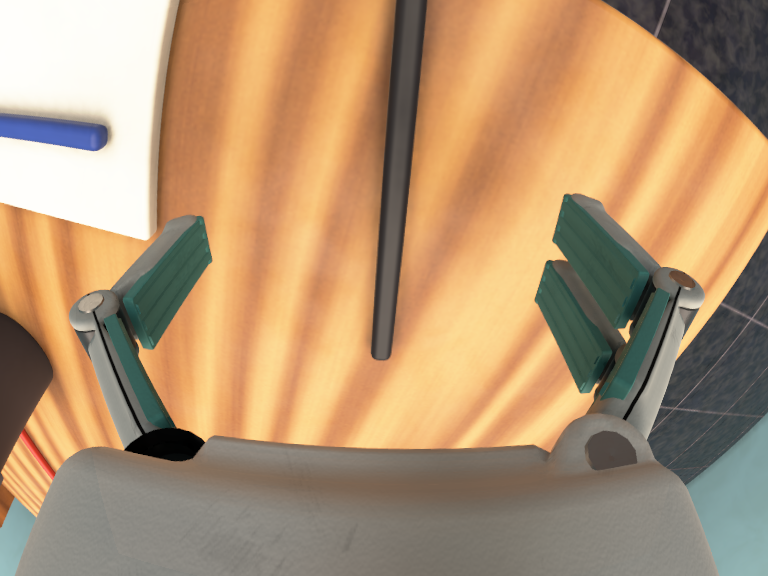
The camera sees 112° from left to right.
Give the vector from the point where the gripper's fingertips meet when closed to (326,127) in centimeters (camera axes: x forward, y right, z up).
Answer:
(1.5, -2.1, 4.8)

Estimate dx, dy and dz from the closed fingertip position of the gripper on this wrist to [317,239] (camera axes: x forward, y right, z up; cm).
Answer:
(4.5, -2.8, 0.6)

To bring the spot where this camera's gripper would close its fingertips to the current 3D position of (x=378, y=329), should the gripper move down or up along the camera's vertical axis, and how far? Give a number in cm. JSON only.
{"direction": "down", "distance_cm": 3.6}

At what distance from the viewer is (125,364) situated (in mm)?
67

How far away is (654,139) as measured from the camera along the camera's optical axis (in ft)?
0.464

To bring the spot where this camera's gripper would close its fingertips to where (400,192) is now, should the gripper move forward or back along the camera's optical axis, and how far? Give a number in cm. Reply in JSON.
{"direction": "forward", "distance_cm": 2.0}

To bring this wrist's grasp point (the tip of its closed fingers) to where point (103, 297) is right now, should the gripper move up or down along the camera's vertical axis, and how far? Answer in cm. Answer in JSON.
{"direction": "down", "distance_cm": 1.8}

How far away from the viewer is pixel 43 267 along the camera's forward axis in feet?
0.593

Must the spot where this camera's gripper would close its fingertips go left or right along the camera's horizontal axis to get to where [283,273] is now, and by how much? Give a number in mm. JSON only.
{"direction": "left", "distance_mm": 47}

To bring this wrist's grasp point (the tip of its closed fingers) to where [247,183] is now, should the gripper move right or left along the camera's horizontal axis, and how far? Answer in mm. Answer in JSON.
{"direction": "left", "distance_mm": 57}

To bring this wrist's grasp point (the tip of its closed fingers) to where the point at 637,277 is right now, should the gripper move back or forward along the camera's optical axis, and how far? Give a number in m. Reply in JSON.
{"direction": "back", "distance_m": 0.049}

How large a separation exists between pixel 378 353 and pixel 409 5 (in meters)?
0.158

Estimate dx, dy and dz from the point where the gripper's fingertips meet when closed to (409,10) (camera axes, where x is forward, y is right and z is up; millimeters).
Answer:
(-20, 10, 78)

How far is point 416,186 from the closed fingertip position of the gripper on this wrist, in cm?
4.3

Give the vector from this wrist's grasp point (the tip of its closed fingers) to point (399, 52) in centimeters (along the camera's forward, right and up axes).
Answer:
(-1.1, 0.7, 6.6)

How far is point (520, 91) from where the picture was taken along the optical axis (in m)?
0.135

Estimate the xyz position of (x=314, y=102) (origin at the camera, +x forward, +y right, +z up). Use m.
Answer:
(0.139, -0.027, 0.072)

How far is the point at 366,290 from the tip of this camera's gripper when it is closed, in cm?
6.4
